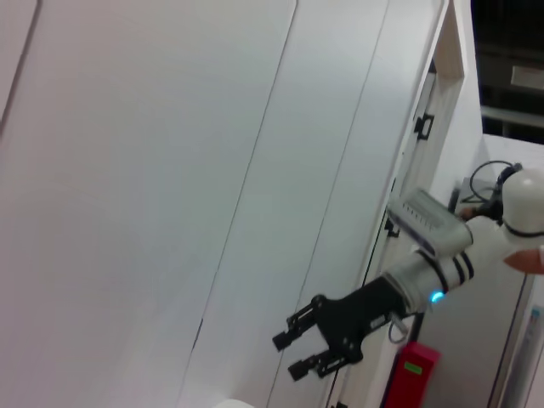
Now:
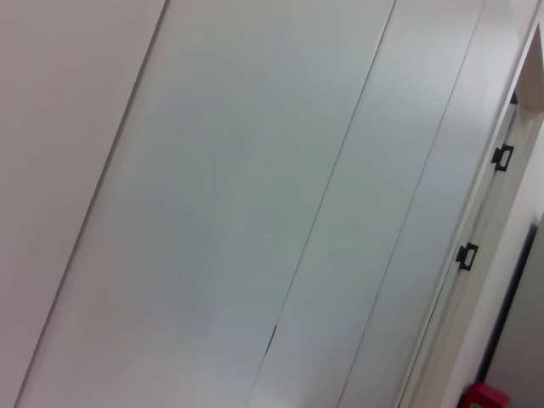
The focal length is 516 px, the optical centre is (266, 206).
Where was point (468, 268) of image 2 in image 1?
[396, 235]
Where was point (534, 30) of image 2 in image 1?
[447, 2]
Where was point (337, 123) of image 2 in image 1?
[253, 102]
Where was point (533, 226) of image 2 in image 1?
[456, 189]
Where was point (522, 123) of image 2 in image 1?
[441, 92]
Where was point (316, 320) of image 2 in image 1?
[246, 305]
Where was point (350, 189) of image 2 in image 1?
[272, 169]
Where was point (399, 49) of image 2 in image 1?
[313, 22]
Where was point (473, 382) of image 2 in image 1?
[406, 343]
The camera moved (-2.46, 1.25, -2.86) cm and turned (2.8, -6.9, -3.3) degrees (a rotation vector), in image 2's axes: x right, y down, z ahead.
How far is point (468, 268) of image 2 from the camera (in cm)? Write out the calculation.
Same point in image 1: (396, 235)
Lens distortion: small
With the camera's turn undone = (396, 235) rotated by (-2.8, 6.9, 3.3) degrees = (462, 272)
Parallax in x = 462 − 468 = -6 px, too small to triangulate
Depth ≈ 203.2 cm
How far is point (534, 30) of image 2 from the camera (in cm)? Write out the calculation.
Same point in image 1: (447, 2)
Lens distortion: small
With the camera's turn undone = (447, 2) rotated by (-2.8, 6.9, 3.3) degrees = (528, 34)
Parallax in x = 528 − 534 = -6 px, too small to triangulate
Depth ≈ 139.5 cm
